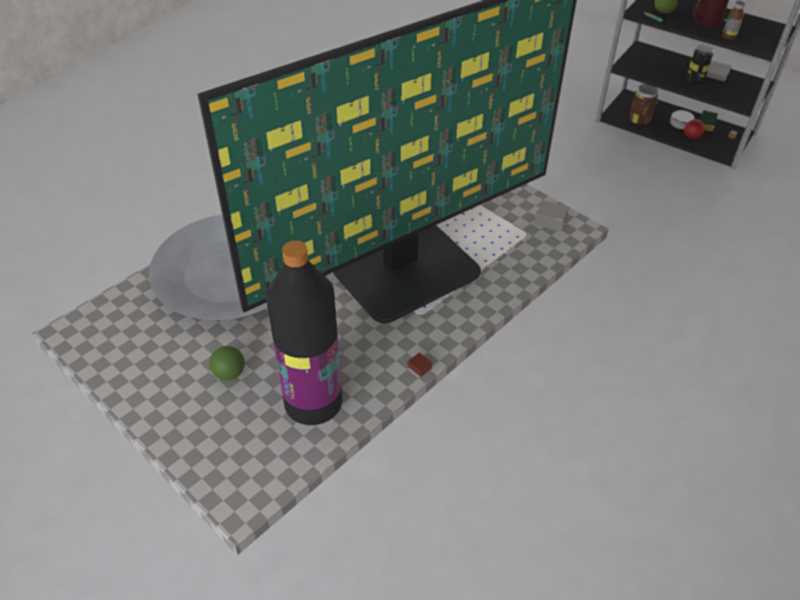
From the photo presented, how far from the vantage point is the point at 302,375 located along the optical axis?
3.486ft

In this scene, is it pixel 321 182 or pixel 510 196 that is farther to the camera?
pixel 510 196

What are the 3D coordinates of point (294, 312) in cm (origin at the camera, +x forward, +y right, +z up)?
(97.7, -13.1, -1.6)

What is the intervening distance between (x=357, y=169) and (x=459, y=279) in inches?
11.93

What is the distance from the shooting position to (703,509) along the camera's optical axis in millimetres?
1940

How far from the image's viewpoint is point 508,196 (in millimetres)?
1514

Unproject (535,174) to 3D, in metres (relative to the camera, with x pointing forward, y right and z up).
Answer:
(1.402, 0.242, 0.224)

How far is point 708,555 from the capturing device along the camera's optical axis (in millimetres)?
1858

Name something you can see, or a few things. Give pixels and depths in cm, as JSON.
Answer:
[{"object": "monitor", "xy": [387, 149], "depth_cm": 114.6}, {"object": "ball", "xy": [227, 363], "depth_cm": 116.8}]

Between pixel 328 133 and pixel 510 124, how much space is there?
0.35m

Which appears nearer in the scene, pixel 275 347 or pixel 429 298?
pixel 275 347

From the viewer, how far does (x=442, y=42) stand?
1079mm

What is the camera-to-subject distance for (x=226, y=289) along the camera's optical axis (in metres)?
1.33

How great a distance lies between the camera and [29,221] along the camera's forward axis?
8.714ft

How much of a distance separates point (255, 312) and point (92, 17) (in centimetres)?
261.5

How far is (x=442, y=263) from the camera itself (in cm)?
136.7

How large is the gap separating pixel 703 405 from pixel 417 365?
1257 millimetres

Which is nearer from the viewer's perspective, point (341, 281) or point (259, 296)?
point (259, 296)
